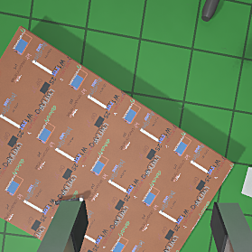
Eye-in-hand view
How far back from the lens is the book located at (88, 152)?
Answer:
231 millimeters, roughly.
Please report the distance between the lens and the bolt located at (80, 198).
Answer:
Depth: 220 millimeters.
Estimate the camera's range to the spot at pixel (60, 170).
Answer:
The spot at pixel (60, 170) sits about 229 millimeters away.
